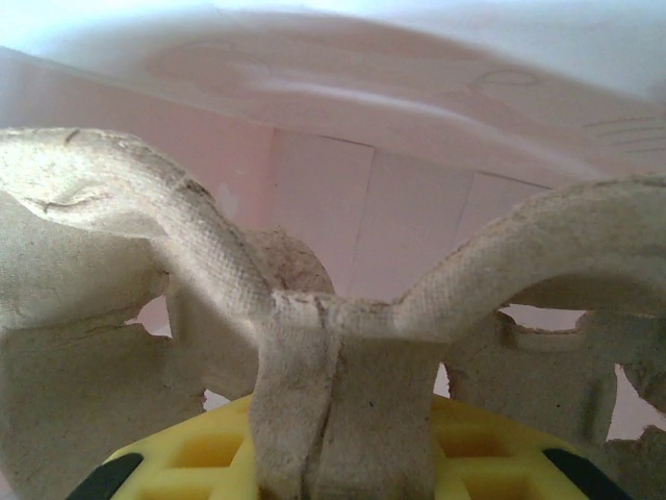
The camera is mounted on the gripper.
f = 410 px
1. Do you think the pulp carrier at [209, 261] or the surface at [615, 354] is closer to the camera?
pulp carrier at [209, 261]
2. Do you think the surface at [335, 447] or the surface at [602, 391] is closer to the camera?
surface at [335, 447]
3. Estimate depth: the surface at [611, 331]. (Unit: metres) Roughly is fine. Number only.
0.10
4. How far apart, point to point, are the surface at [96, 369] and the pulp carrier at [209, 261]? (Unit: metres) Roughly is fine. Number only.
0.08
5. need distance the surface at [35, 347] to the surface at [335, 447]
(Unit: metres) Roughly is fine. Number only.
0.10
6. How far into the scene is the surface at [9, 292], counting from the camera? (Unit: metres) Roughly is fine. Number only.
0.10
7. Where along the depth axis is the surface at [35, 347], counting from the camera? (Unit: metres) Roughly is fine. Number only.
0.11
8. Based on this photo, what's the distance between the surface at [615, 354] and the surface at [602, 391]? (Unit: metres) Roughly is fine. Number only.
0.01
